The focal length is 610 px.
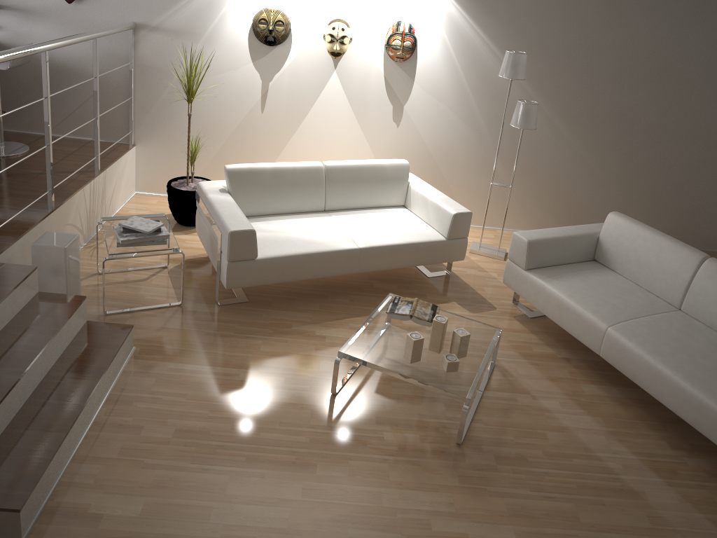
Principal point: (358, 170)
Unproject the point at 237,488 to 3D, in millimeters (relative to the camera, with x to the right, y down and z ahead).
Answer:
(-507, 1325, 2559)

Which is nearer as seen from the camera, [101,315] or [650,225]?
[101,315]

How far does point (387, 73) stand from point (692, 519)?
3.67 meters

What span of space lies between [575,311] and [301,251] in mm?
1696

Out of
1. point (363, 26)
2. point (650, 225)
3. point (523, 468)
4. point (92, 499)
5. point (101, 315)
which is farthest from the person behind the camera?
point (650, 225)

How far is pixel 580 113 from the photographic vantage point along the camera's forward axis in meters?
5.35

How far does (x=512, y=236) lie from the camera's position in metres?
4.10

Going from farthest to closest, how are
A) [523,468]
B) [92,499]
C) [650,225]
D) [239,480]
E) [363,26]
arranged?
[650,225] → [363,26] → [523,468] → [239,480] → [92,499]

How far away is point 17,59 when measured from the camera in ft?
15.0

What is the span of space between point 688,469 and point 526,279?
136cm

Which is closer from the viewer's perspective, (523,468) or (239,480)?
(239,480)

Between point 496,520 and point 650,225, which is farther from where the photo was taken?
point 650,225

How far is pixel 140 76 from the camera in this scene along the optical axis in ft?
17.1

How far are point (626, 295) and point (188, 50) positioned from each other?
3.80m

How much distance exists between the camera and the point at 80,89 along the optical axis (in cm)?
523

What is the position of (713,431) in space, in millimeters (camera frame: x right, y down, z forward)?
(1667, 1224, 2877)

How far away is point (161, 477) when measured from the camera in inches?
101

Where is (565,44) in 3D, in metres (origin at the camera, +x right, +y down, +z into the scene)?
(1.74, -1.06, 5.16)

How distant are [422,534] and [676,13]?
4.51 m

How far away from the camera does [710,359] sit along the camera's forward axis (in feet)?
10.4

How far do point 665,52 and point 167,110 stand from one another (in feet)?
14.0

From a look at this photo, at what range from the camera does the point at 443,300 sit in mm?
4284

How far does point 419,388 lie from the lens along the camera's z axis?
3.32 m
